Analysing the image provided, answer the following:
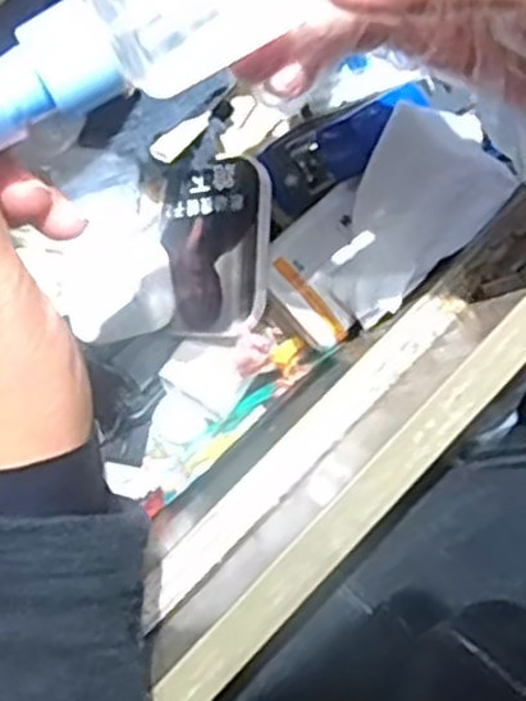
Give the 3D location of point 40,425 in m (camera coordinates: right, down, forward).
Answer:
(-0.053, 0.017, 0.212)

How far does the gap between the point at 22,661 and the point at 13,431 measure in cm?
5.3

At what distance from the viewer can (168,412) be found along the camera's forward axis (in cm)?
44.4

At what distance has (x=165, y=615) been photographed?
0.35m

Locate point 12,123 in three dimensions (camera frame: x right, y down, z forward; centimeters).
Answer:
(-6.3, -5.6, 21.4)

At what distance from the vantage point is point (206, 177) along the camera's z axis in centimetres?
41.7

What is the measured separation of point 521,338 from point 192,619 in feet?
0.51

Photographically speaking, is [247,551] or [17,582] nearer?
[17,582]

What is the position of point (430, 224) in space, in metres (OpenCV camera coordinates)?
(0.070, -0.054, 0.388)

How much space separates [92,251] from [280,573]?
200 mm

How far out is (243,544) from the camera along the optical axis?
35.6cm

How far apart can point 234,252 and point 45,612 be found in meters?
0.22

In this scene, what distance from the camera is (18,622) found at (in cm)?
21.3

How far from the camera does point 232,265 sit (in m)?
0.40

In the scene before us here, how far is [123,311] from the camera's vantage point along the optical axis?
41.2 centimetres

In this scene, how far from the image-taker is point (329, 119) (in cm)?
42.5

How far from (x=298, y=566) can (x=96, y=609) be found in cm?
9.7

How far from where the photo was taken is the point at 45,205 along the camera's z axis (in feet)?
0.79

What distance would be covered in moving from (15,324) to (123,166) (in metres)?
0.25
